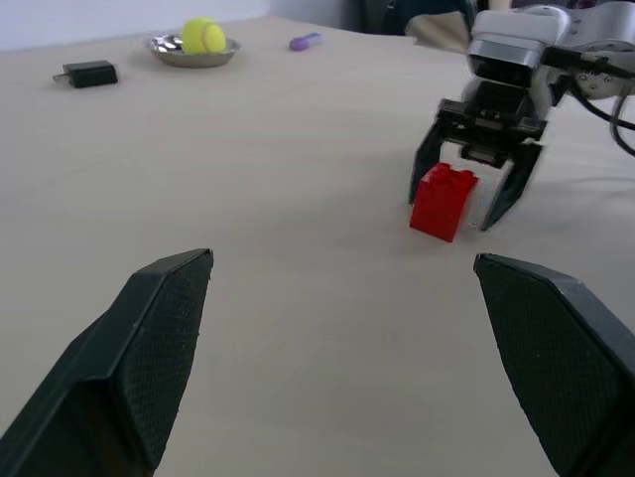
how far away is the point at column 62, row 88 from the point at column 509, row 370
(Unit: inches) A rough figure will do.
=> ~24 inches
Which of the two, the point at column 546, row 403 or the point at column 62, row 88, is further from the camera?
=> the point at column 62, row 88
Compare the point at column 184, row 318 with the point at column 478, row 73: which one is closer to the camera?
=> the point at column 184, row 318
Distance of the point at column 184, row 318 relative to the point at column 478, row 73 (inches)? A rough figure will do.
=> ~10 inches
